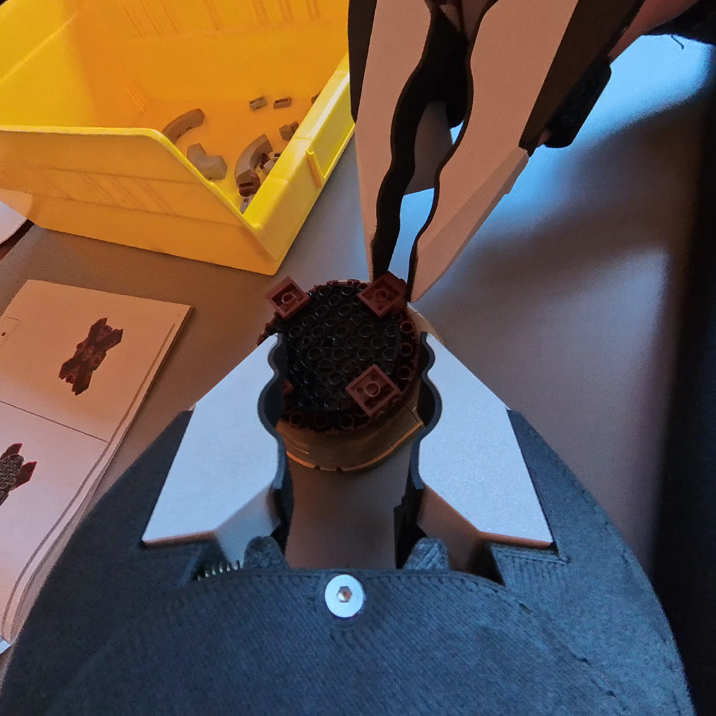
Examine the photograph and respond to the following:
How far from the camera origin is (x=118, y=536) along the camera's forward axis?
6.1 cm

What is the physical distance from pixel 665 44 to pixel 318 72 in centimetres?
25.1

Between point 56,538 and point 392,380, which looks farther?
point 56,538

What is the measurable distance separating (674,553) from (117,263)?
367 mm

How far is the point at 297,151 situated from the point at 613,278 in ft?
0.61

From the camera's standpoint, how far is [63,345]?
23.4 cm

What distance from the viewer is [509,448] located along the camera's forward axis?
0.261 ft

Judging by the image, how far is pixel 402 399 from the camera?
13.8 centimetres

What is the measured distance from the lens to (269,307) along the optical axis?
21.2 centimetres

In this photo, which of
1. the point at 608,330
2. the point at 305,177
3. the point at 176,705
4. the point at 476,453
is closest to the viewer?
the point at 176,705

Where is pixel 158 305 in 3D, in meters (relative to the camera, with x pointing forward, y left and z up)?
(0.232, 0.142, 0.037)

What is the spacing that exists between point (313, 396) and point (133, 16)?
397mm

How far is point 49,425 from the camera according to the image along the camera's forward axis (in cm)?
20.4

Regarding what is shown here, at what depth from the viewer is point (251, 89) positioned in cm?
31.4

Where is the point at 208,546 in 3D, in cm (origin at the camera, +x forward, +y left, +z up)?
(6.0, 2.8, -3.6)

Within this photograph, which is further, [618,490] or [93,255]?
[93,255]

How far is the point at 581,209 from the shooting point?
0.20 m

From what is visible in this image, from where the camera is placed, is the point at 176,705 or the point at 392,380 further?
the point at 392,380

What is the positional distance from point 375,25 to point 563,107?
73mm

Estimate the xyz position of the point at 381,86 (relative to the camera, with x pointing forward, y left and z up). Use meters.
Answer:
(0.125, -0.009, 0.100)

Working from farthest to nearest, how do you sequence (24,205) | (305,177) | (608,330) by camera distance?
(24,205), (305,177), (608,330)

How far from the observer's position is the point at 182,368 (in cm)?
20.4

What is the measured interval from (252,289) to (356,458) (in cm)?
13.7
